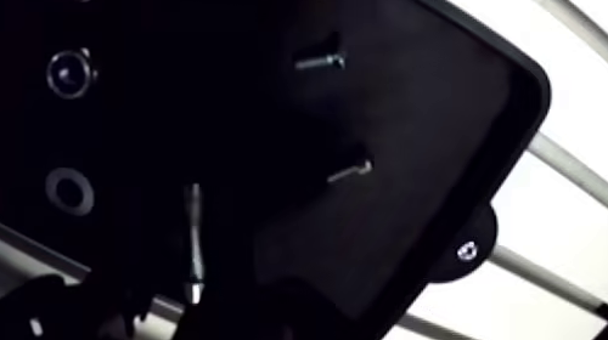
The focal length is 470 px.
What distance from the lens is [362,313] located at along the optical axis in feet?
0.65

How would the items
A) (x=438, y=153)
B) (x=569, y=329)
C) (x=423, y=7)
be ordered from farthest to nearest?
(x=569, y=329), (x=438, y=153), (x=423, y=7)

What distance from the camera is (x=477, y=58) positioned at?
0.501ft

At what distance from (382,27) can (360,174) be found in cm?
5.4

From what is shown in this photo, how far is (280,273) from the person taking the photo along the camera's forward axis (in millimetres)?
190

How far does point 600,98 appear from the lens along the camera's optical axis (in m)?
0.16

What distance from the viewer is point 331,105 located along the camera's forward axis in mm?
161

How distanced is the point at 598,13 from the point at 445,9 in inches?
2.90

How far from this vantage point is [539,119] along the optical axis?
144 mm

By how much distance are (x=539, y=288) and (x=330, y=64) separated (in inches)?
5.80

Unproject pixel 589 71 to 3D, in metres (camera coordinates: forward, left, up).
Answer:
(0.156, -0.112, 0.040)

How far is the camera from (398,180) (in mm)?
172

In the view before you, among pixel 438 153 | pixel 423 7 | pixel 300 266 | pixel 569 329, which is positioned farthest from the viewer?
pixel 569 329

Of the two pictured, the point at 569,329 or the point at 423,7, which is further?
the point at 569,329

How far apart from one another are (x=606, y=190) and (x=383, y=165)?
0.11m

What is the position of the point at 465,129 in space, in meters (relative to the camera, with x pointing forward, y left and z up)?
(0.164, -0.059, 0.015)

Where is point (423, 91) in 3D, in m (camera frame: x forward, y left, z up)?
(0.158, -0.042, 0.028)

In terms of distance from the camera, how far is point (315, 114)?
0.531 feet

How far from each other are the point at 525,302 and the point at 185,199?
16.5 cm

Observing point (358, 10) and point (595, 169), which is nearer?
point (358, 10)

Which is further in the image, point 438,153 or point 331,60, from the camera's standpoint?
point 438,153

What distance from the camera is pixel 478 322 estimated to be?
20.7cm

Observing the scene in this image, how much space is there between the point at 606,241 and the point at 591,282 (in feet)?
0.08
